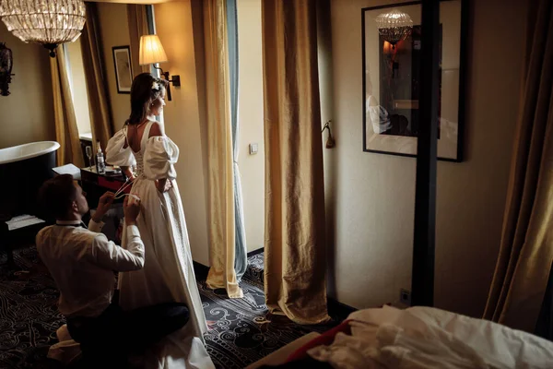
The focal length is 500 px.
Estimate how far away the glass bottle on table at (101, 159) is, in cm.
476.2
